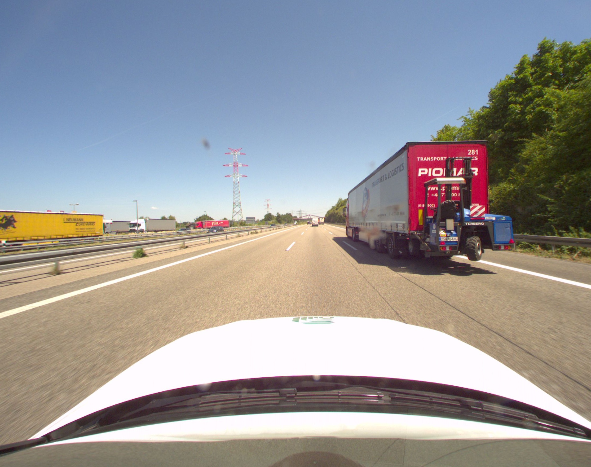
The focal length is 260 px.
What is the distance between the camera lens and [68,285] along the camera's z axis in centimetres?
700

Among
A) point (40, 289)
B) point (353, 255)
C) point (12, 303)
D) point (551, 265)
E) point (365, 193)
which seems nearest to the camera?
point (12, 303)

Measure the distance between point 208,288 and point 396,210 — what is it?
6826mm

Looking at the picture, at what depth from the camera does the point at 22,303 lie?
538cm

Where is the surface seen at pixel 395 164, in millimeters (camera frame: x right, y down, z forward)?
(3777, -2563, 9295)

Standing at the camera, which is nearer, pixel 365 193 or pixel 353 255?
pixel 353 255

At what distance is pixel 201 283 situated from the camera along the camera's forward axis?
6.79 meters

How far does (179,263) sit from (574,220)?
17764mm

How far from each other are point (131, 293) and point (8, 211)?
31.4 meters

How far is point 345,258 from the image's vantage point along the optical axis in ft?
34.7

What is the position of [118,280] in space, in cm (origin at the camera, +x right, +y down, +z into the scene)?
(-479, 124, 739)

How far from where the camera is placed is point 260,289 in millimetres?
5914

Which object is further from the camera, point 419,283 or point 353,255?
point 353,255

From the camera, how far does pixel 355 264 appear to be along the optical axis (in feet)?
29.9

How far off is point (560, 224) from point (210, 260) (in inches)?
661

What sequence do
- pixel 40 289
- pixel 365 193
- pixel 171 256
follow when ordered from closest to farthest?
pixel 40 289 → pixel 171 256 → pixel 365 193

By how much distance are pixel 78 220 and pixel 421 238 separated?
40013 mm

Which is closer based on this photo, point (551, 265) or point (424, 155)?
point (424, 155)

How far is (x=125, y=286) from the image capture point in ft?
21.6

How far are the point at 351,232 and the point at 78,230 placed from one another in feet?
111

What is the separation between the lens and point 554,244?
37.7 feet

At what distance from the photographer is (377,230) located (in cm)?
1213

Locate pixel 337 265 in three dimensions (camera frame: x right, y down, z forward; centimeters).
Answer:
(150, 109, 902)
